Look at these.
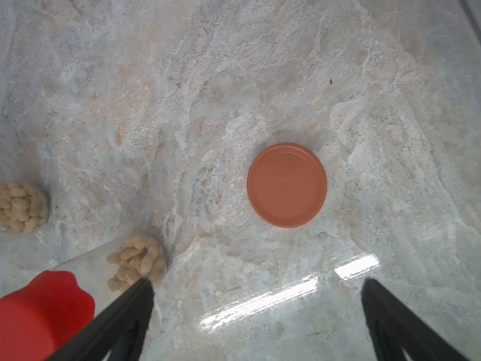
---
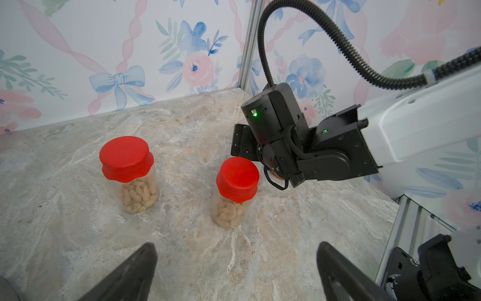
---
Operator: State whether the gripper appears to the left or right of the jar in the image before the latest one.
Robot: right
